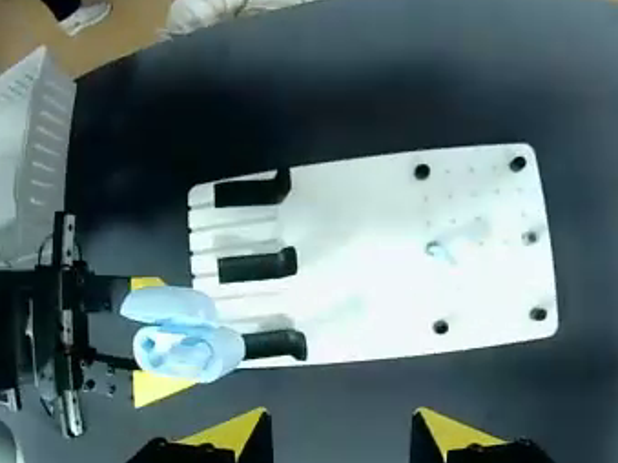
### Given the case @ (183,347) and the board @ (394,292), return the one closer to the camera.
case

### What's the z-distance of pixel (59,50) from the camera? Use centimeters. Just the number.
150

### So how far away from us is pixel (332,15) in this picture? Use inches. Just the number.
13

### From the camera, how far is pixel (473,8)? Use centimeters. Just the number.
31

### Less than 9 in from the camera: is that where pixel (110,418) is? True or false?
False.

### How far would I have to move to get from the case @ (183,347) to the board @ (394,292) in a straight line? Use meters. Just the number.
0.18

